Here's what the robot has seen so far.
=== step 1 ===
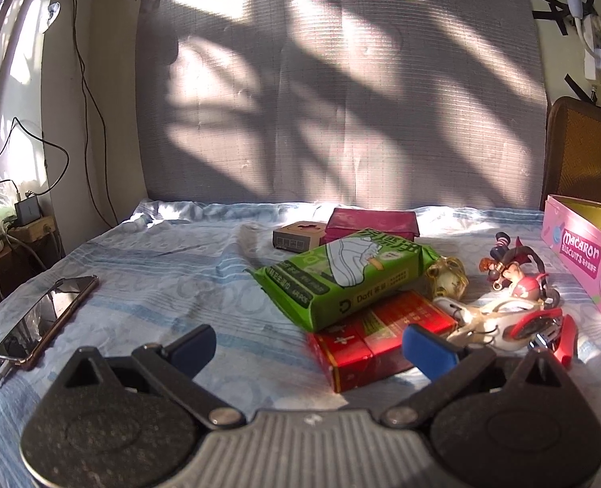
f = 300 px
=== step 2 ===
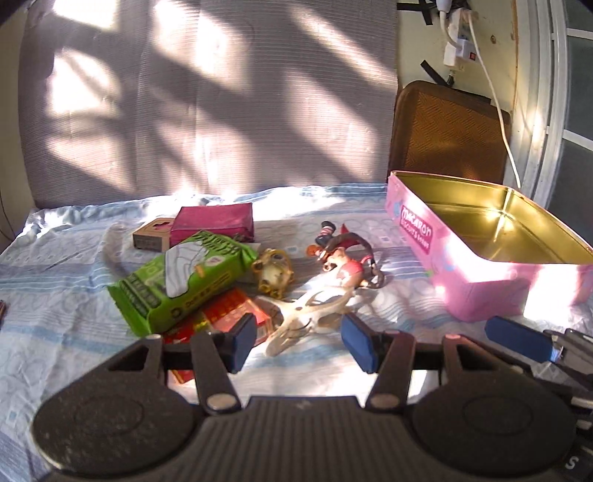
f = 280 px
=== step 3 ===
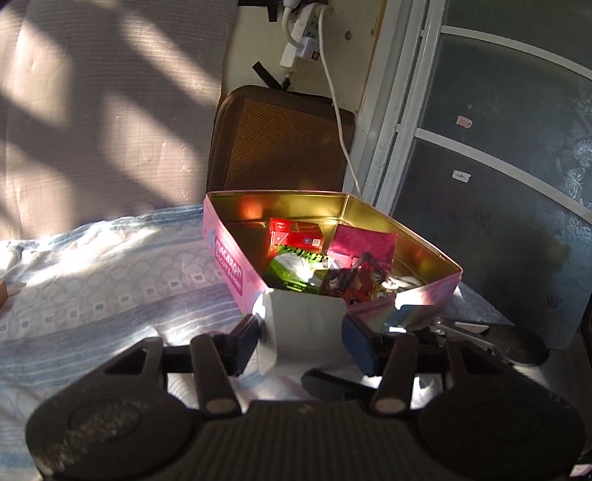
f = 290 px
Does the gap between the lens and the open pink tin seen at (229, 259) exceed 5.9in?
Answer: yes
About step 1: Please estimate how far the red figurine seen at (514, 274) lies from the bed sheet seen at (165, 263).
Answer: The distance is about 15.1in.
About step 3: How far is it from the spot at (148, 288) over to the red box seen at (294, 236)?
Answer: Around 9.7in, point to point.
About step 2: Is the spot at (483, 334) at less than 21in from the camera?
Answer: yes
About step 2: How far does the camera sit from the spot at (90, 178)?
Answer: Its depth is about 15.9in.
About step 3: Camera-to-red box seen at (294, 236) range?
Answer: Looks like 18.4in.
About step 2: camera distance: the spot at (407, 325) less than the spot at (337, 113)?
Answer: yes
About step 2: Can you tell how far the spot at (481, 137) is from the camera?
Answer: Somewhere near 19.3in.
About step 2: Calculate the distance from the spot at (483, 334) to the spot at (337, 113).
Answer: approx 16.5in
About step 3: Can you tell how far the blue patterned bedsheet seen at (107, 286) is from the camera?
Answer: Approximately 11.5in.
